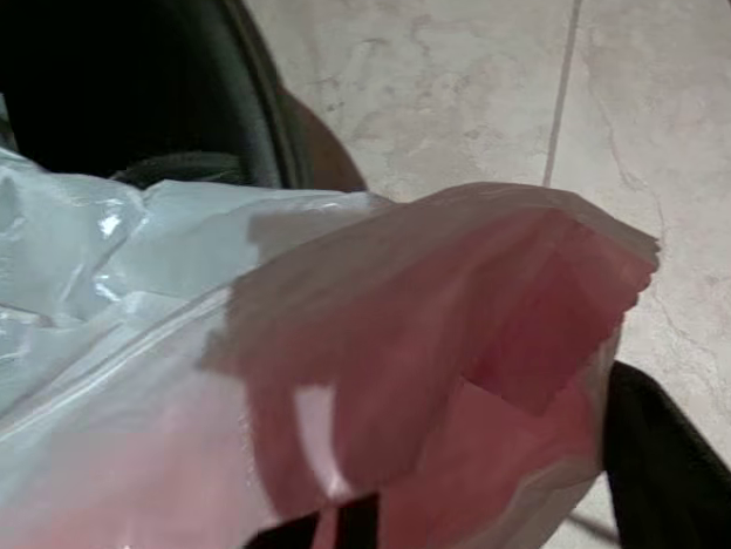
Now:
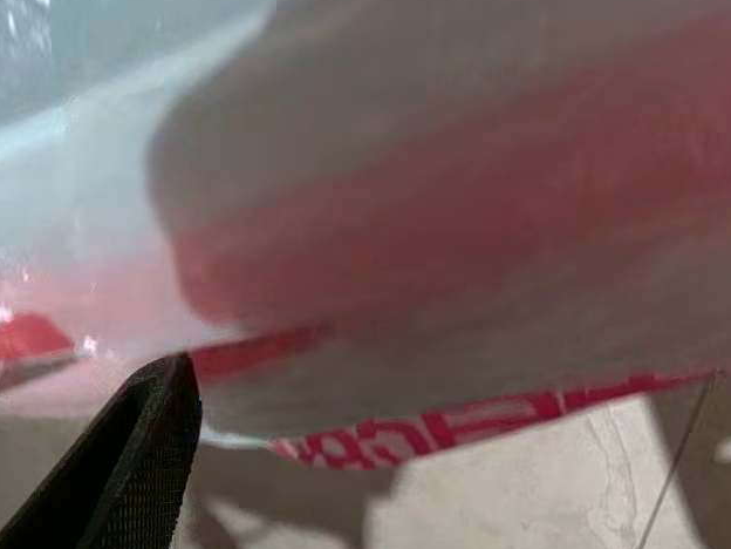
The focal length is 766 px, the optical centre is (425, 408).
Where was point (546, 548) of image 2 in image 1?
out of view
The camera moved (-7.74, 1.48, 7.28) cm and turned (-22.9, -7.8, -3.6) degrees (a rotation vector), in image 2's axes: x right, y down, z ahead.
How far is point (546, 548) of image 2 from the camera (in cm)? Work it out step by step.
Match in image 1: out of view, so can't triangulate
Depth by eye: about 47.8 cm
